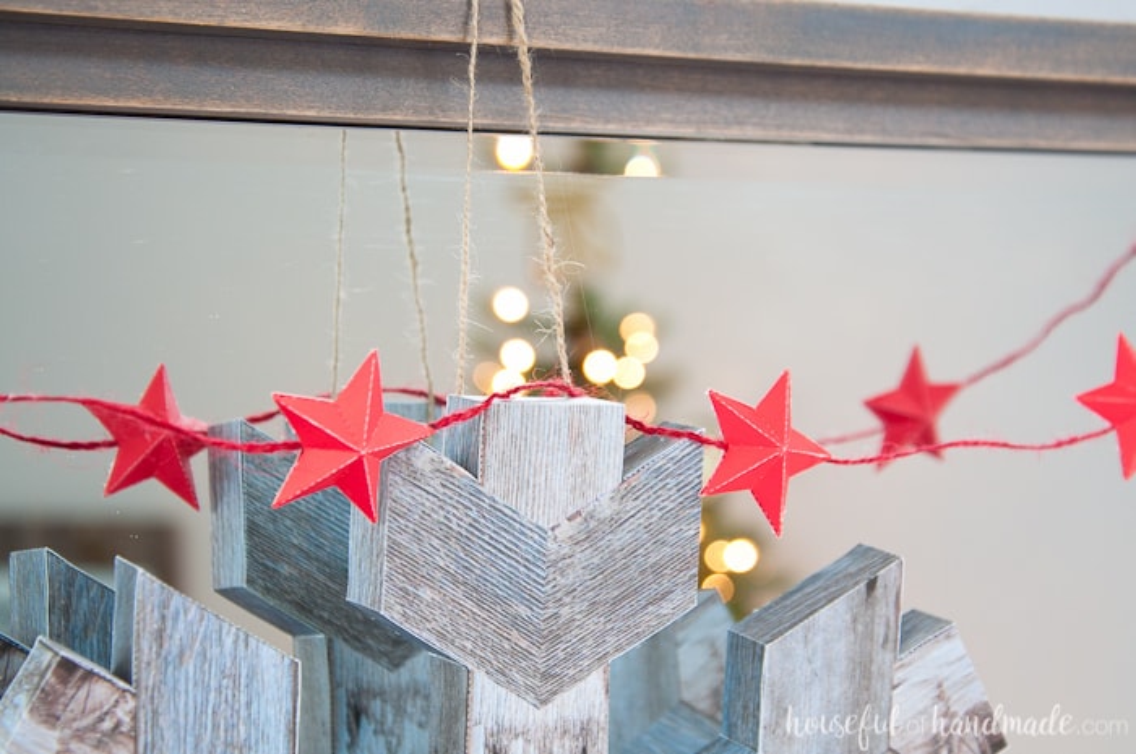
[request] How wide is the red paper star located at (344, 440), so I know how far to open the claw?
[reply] 4.7 centimetres
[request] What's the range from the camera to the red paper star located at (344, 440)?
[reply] 49.7 centimetres
